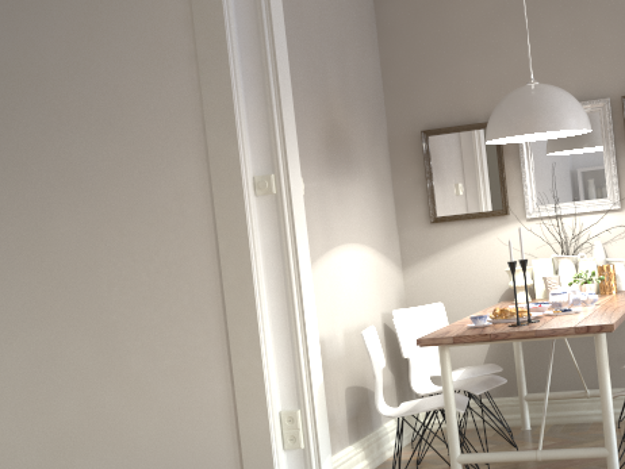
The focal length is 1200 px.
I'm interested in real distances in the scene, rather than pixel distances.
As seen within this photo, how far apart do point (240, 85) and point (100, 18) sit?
72cm

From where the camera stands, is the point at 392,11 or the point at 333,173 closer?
the point at 333,173

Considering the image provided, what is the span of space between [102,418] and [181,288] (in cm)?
72

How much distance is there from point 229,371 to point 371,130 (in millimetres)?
2238

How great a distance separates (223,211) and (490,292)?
2.43 metres

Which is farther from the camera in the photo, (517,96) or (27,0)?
(517,96)

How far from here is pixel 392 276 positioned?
23.2 feet

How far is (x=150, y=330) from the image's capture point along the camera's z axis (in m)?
5.33

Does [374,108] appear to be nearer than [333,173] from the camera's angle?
No

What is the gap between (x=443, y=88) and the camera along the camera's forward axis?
7.14m

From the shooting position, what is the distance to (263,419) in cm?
515

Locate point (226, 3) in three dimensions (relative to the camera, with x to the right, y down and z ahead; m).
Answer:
(-0.36, -0.98, 5.17)

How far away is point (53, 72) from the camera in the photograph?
5.45 meters

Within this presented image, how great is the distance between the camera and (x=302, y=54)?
6.00m

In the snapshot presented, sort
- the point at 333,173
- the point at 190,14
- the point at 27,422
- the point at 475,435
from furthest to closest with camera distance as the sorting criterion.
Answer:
the point at 475,435 > the point at 333,173 > the point at 27,422 > the point at 190,14

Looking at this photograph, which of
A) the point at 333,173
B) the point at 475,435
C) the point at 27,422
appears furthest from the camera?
the point at 475,435

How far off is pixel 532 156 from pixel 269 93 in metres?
2.28

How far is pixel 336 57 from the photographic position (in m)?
6.49

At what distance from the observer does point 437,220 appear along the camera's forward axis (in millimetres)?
7151

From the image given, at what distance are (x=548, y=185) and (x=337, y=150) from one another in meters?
1.38

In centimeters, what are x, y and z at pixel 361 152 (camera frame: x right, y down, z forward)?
(28, -46, 675)

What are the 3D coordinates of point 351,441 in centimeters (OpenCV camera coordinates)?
(20, 105, 608)

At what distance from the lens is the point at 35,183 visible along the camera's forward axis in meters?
5.50
